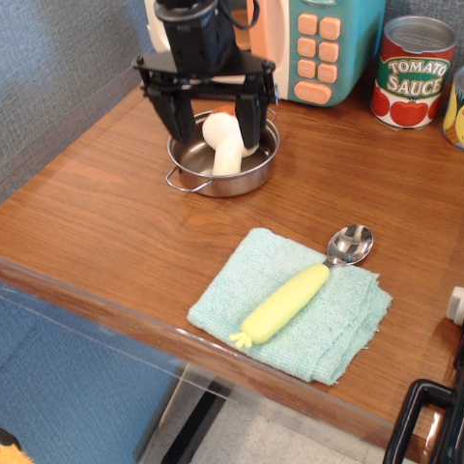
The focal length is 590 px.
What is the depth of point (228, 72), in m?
0.385
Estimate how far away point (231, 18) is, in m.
0.400
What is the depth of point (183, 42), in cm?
37.3
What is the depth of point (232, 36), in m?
0.406
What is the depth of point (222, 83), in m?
0.409
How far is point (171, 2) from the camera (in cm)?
35.3
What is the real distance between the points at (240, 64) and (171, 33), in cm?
4.8
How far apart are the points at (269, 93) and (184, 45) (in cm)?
6.3
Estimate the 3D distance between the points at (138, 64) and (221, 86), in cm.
5.9
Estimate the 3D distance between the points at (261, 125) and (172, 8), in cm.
11.1
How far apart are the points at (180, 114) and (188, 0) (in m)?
0.098
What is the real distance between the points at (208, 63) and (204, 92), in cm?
3.1
